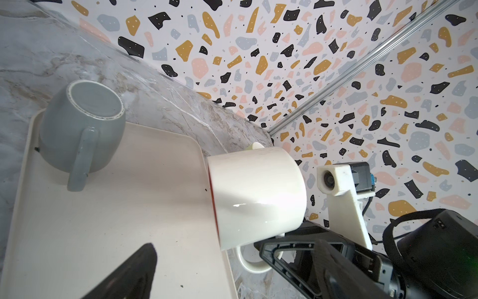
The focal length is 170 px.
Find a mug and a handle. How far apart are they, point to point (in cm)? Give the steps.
Mug: pixel (83, 121), depth: about 17.5 cm
Handle: pixel (88, 139), depth: about 18.2 cm
Gap across the image: about 1.7 cm
Depth gap = 18.2 - 17.5 = 0.7 cm
Total distance = sqrt(gap across the image^2 + depth gap^2) = sqrt(1.7^2 + 0.7^2) = 1.8 cm
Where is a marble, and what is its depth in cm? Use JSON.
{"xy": [50, 54], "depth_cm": 27.4}
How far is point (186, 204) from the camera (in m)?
0.326
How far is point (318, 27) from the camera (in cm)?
50.3
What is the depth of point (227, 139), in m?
0.535
